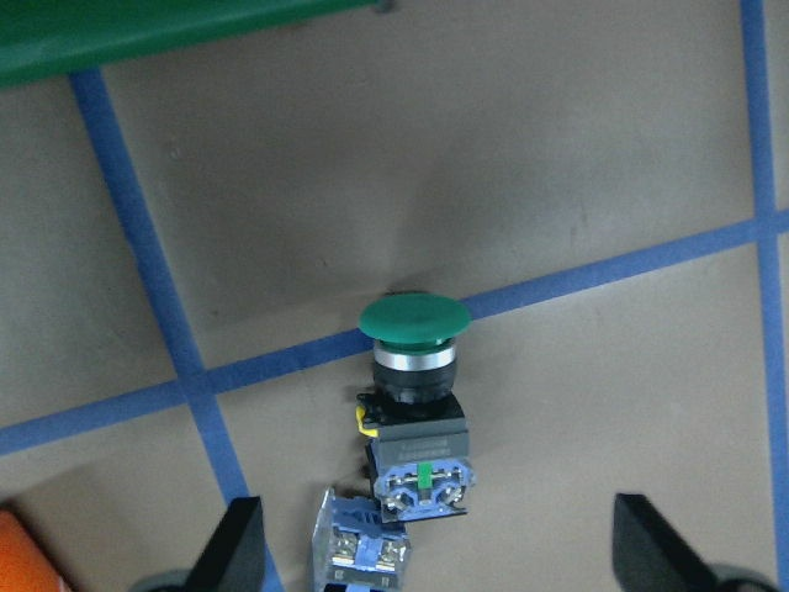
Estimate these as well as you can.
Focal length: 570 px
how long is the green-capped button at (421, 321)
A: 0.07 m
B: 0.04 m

B: 0.04 m

